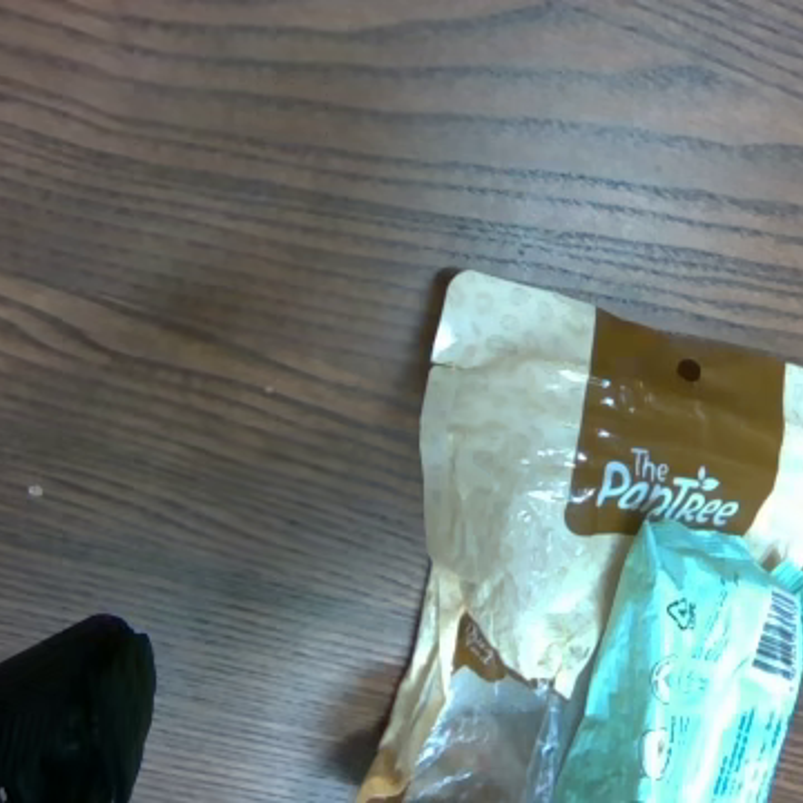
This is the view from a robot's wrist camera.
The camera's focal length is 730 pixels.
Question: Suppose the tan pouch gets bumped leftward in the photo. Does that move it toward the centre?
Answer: Yes

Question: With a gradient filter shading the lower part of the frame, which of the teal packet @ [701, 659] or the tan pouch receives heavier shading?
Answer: The teal packet

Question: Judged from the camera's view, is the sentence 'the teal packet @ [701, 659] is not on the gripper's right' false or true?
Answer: False

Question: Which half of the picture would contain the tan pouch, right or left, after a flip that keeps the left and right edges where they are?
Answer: Right

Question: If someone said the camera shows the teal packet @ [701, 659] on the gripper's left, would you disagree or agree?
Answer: Disagree

